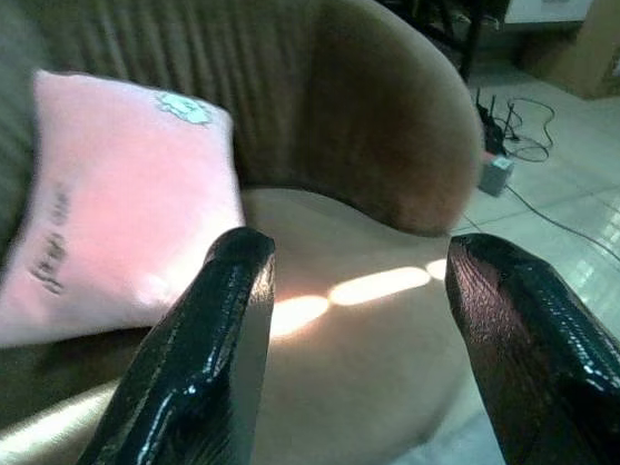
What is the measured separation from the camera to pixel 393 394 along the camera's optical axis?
1.783ft

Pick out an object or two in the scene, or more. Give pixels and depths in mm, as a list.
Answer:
- pillow (116, 208): 497 mm

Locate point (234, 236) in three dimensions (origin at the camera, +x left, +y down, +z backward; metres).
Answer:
(0.015, 0.001, -0.093)

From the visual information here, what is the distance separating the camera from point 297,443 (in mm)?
492

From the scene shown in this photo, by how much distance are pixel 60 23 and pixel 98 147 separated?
23.6cm

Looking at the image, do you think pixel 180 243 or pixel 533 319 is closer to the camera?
pixel 533 319

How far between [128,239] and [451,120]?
49.4 cm

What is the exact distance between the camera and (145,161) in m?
0.551

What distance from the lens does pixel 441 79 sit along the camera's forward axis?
0.696 m

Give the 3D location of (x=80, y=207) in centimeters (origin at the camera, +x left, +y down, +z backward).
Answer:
(24.5, -2.7, -49.0)

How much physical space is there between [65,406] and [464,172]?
2.015 ft

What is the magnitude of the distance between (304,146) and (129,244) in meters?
0.412

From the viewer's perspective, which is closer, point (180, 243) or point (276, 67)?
point (180, 243)

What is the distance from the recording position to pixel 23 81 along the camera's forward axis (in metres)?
0.611

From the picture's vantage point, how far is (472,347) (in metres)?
0.091

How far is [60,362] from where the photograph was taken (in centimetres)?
51.7

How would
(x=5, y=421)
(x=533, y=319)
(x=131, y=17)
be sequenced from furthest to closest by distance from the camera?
1. (x=131, y=17)
2. (x=5, y=421)
3. (x=533, y=319)

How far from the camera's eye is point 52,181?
52.3cm
